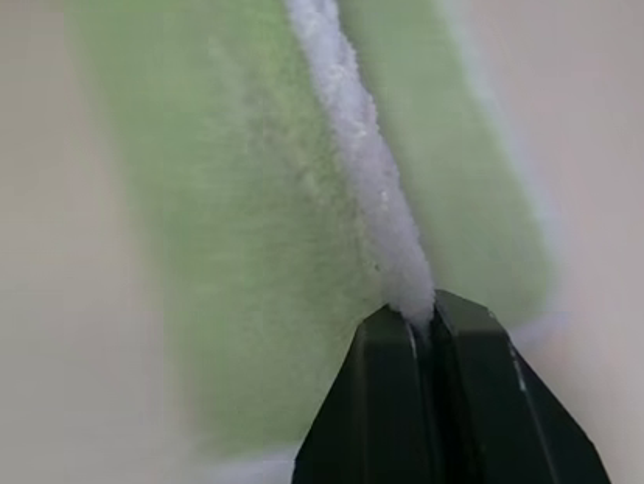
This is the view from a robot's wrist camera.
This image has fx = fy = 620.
From the camera, how far is the spot at pixel (441, 427)? A rough figure will do.
Answer:
7 cm.
What distance is there between the spot at pixel (535, 417) and the spot at pixel (450, 310)? A rough figure will do.
Answer:
2 cm.
Which is closer: the spot at pixel (472, 453), the spot at pixel (450, 310)?
Answer:
The spot at pixel (472, 453).
Give me the depth of the spot at pixel (607, 481). A rough figure will do.
Answer:
6 cm.
